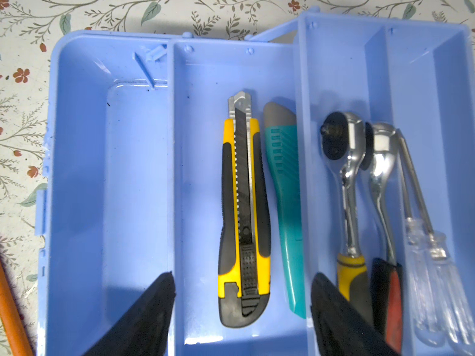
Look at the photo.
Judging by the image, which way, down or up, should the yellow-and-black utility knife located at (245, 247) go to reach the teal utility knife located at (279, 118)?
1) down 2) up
2
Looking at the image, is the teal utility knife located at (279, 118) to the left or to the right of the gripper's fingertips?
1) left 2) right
2
